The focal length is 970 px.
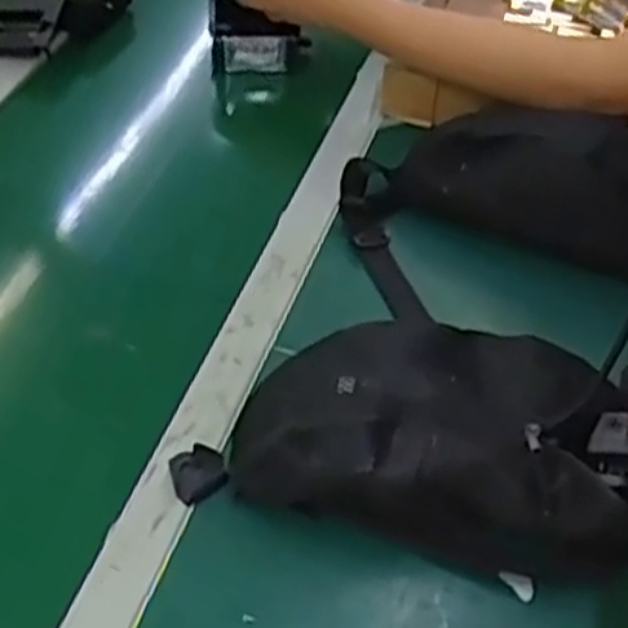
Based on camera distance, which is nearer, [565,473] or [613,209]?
[565,473]

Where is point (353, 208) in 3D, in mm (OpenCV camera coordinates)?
(34, -89, 826)

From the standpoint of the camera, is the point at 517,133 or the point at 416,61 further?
the point at 416,61

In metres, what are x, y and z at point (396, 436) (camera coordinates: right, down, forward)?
(0.050, 0.075, 0.593)

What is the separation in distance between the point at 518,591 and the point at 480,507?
64 mm

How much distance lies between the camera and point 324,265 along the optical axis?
0.799 m

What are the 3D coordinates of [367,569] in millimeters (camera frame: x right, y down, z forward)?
(34, 162, 615)

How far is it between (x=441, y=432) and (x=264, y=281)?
0.235 metres

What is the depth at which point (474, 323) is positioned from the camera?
79.5cm

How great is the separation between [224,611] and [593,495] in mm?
234

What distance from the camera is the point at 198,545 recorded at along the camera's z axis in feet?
2.033

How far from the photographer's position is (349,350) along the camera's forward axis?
0.650 meters

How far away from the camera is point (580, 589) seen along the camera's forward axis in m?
0.606

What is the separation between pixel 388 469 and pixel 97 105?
0.673 meters

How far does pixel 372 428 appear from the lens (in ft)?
1.948

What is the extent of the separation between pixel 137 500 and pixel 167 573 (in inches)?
2.60

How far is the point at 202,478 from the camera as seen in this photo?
2.123 feet

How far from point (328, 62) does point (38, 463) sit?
531 millimetres

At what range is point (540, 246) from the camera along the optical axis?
790 mm

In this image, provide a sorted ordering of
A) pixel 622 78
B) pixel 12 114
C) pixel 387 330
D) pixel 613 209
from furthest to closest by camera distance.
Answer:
1. pixel 12 114
2. pixel 622 78
3. pixel 613 209
4. pixel 387 330

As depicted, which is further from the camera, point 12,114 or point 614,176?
point 12,114

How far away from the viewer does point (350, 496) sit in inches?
23.86

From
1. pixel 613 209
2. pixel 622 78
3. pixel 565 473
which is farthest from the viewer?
pixel 622 78
